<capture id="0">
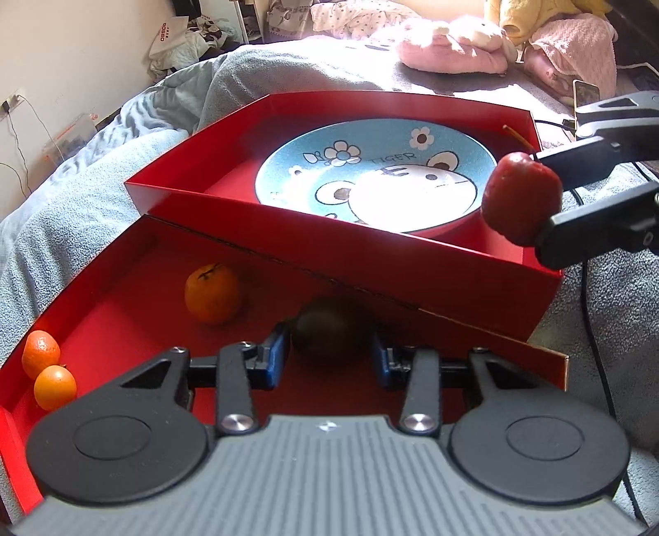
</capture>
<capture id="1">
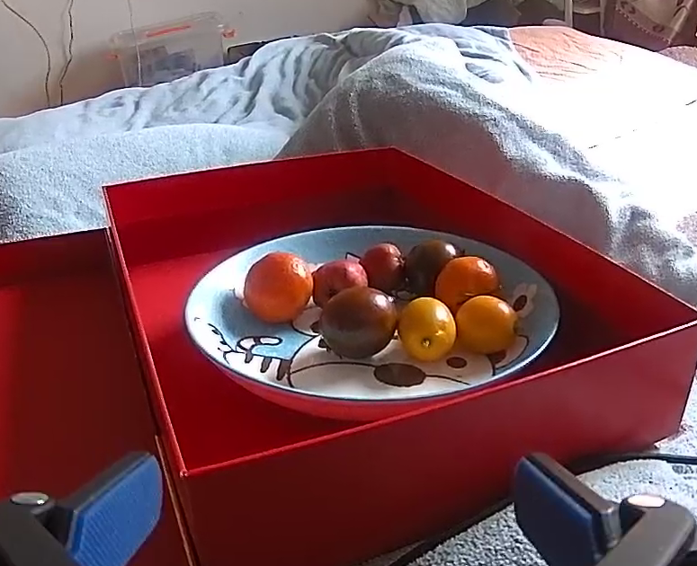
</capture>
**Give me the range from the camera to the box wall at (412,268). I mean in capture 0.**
5.1 inches

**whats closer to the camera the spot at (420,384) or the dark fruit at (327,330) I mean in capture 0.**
The spot at (420,384)

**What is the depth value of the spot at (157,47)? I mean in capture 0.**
60.2 inches

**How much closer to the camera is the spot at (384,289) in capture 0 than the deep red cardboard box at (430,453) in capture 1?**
3.4 inches

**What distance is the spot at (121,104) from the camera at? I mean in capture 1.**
44.3 inches

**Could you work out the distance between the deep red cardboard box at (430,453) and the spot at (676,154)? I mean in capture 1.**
32.8 inches

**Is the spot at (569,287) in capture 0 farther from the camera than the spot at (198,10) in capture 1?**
Nope

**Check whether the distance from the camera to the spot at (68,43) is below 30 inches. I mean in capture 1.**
Nope

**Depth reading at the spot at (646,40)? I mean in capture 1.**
77.5 inches

